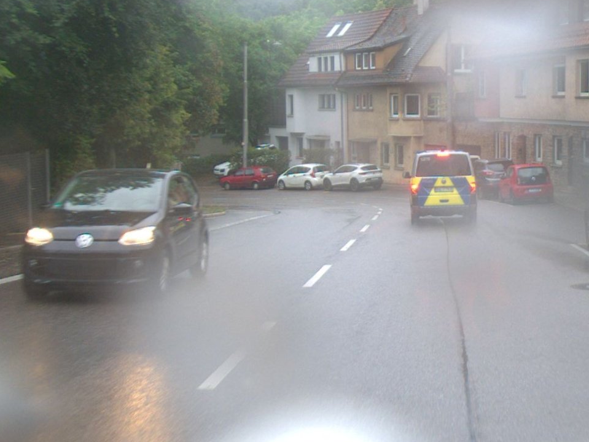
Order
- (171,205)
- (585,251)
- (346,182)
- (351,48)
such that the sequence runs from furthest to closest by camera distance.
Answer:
(351,48), (346,182), (585,251), (171,205)

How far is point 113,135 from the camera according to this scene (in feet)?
90.6

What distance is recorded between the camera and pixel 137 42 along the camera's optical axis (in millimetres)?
20377

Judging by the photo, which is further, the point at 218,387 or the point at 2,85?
the point at 2,85

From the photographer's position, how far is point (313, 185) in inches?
2396

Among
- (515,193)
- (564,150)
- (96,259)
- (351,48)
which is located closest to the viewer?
(96,259)

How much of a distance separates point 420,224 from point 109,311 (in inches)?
639

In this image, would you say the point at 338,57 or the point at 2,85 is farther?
the point at 338,57

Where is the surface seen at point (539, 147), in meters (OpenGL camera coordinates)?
(11.48, 3.24, -45.55)

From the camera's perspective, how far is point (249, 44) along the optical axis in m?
76.6

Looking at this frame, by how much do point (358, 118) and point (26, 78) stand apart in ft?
146

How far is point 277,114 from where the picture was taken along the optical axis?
7529 cm

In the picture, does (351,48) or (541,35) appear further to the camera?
(351,48)

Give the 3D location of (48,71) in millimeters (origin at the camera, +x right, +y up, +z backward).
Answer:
(-4574, 2679, -19143)

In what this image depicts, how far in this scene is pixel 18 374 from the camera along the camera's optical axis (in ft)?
25.5

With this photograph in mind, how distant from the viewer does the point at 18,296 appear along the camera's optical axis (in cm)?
1236

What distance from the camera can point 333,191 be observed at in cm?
5861

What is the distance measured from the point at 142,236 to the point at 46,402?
210 inches

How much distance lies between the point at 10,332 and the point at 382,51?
2073 inches

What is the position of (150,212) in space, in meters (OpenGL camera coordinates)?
(-1.69, 0.10, -12.04)

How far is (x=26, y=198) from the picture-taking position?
24.2m

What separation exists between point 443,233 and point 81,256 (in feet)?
41.7

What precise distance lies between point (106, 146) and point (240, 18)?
5052cm
